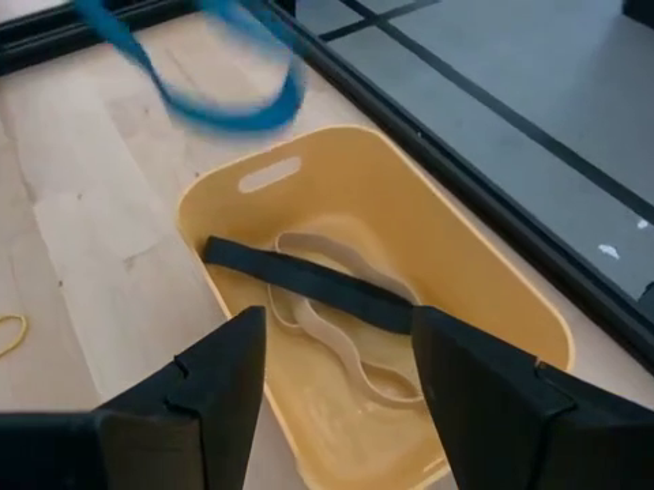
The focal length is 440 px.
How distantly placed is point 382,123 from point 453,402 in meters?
0.35

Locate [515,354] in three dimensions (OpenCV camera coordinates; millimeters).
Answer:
(33, 19, 80)

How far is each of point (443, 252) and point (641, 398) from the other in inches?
5.75

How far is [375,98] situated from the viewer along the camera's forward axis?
1.365 ft

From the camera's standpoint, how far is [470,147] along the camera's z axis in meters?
1.64

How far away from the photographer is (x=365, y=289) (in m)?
0.28

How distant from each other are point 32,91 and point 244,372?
0.50m

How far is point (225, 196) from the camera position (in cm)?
28.1

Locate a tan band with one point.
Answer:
(337, 346)

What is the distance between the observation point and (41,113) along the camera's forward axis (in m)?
0.42

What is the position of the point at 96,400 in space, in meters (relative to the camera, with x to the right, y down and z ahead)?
(-0.143, 0.097, 0.262)

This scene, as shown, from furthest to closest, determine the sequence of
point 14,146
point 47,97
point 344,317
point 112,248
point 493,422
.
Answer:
1. point 47,97
2. point 14,146
3. point 112,248
4. point 344,317
5. point 493,422

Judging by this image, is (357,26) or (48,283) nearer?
(48,283)

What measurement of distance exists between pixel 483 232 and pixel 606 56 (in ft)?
6.92

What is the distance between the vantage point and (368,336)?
0.29 m

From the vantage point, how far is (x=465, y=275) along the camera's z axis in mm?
263

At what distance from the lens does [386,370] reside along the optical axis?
274 mm

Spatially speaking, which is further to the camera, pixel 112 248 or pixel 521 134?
pixel 521 134

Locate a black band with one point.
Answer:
(307, 278)
